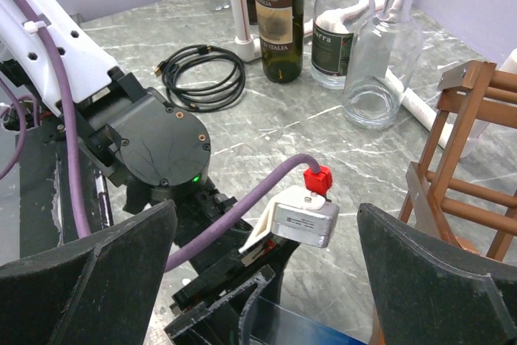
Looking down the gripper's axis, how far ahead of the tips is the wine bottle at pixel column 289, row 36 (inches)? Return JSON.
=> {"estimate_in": 15.5}
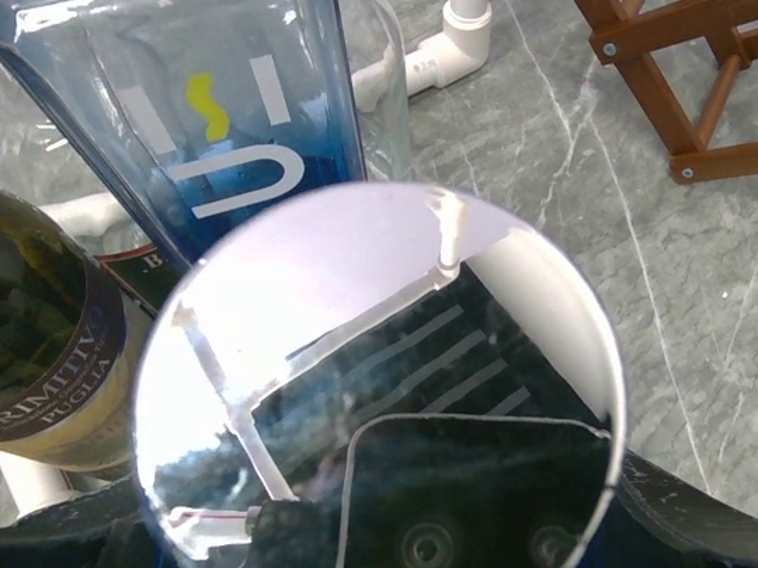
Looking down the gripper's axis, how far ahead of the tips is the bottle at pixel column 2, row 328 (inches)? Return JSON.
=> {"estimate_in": 1.2}
